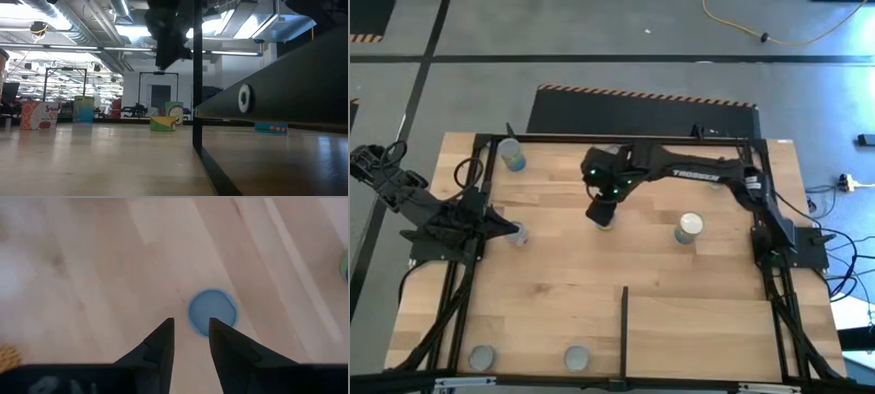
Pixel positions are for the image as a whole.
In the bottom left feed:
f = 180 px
Is the blue-topped can at (212, 311) to your left, gripper-wise?
no
i need the depth for the blue-topped can at (212, 311)
I'd estimate 229 mm.
